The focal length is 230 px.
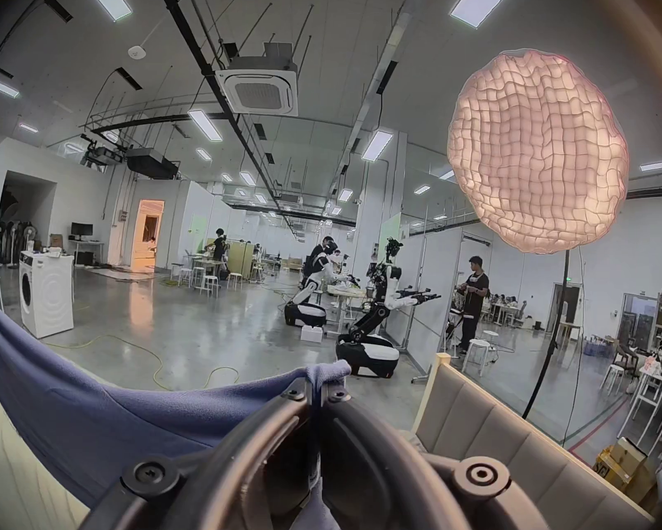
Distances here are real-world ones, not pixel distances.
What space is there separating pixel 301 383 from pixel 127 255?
26.099 feet

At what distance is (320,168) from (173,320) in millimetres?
6069

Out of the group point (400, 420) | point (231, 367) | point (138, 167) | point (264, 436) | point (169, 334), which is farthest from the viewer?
point (138, 167)

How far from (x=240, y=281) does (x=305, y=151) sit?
420.1cm

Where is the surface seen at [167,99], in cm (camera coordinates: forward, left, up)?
(335.6, 340.7, 361.2)

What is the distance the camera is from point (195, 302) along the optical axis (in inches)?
151.44

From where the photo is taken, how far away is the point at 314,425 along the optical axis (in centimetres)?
7.9

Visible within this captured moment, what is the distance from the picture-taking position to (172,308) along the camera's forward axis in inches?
126.99

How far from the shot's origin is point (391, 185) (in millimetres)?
5725

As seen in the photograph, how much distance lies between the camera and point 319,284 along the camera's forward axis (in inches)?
151.35

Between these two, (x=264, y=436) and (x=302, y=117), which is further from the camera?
(x=302, y=117)

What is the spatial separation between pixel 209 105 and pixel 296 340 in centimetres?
462.7

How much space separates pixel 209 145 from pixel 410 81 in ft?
18.086

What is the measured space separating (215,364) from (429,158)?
6.898 m

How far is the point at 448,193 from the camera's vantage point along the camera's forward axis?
21.868 ft

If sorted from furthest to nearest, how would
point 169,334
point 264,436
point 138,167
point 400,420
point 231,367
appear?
1. point 138,167
2. point 169,334
3. point 231,367
4. point 400,420
5. point 264,436

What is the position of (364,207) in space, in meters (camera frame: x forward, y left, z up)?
(5.774, -0.856, 1.442)

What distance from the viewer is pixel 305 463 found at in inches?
2.94

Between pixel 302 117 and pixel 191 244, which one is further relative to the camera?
pixel 191 244

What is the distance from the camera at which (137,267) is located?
5411mm

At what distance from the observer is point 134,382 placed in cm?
121.8

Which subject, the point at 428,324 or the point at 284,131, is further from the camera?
the point at 284,131

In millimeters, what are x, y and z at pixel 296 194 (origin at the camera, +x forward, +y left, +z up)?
(7374, 1098, 2314)
